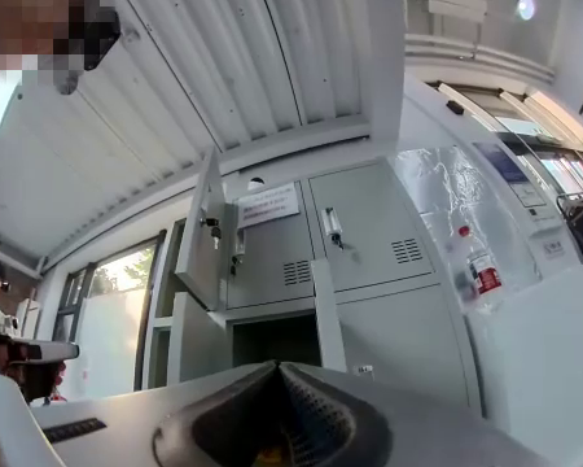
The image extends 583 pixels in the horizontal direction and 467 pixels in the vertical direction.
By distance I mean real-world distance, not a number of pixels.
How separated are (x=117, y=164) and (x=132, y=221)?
62.0 centimetres

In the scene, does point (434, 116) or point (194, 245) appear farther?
point (434, 116)

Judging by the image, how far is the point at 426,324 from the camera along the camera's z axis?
361 millimetres

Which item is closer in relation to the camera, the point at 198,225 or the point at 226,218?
the point at 198,225

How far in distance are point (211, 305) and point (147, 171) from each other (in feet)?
6.236

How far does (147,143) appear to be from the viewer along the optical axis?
4.760 feet

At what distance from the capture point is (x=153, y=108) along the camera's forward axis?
1.243m

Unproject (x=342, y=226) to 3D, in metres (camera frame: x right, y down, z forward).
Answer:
(0.147, -0.022, 0.559)

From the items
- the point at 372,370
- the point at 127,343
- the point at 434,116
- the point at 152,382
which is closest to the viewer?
the point at 372,370

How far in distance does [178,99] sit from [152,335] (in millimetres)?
1618

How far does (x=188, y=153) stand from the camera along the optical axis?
64.59 inches

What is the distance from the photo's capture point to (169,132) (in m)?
1.444

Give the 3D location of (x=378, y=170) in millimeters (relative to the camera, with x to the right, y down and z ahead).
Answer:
(301, -222, 652)

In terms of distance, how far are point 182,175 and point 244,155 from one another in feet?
2.128

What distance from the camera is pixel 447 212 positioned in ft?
1.813

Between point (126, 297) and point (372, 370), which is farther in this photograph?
point (126, 297)

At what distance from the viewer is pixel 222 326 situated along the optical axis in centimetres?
46.8

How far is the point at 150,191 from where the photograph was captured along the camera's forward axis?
5.679 feet

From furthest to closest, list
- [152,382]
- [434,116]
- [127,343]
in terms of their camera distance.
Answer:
[434,116]
[127,343]
[152,382]

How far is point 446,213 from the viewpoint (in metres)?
0.551

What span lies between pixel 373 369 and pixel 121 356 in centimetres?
230.4

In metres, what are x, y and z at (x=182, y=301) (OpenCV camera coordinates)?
(-0.176, 0.106, 0.273)

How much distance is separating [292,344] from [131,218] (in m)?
2.168
